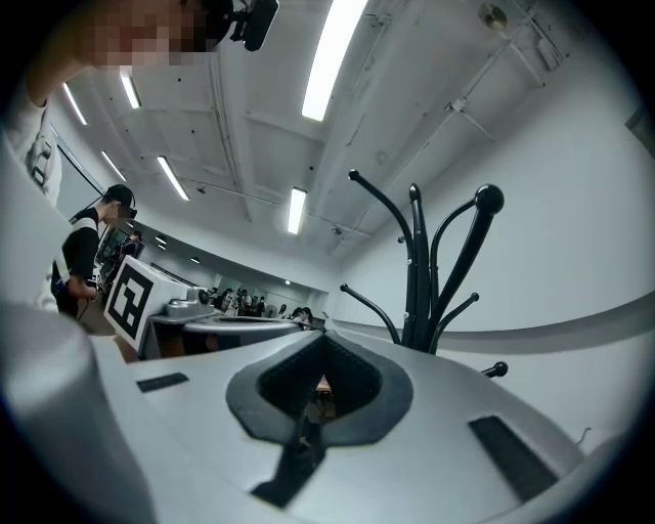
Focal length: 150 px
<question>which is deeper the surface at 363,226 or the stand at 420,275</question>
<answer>surface at 363,226</answer>
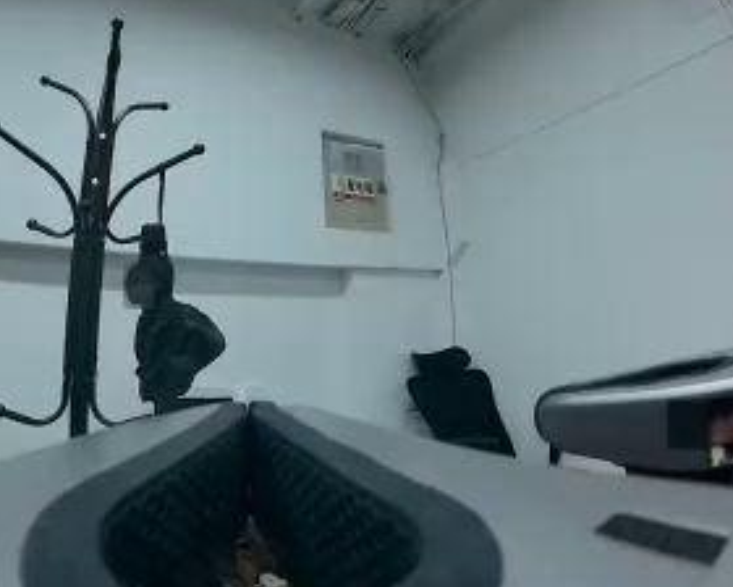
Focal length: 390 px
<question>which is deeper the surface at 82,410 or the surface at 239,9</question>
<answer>surface at 239,9</answer>
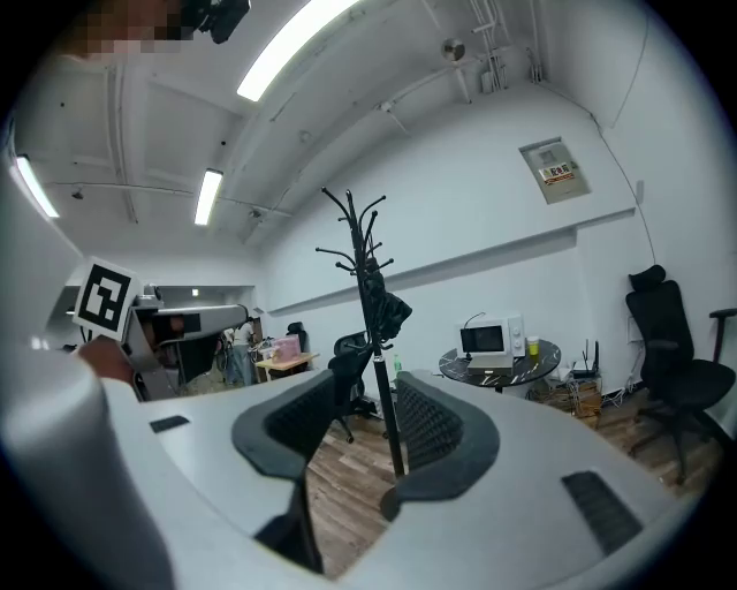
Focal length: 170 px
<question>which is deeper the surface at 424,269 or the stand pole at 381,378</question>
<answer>surface at 424,269</answer>
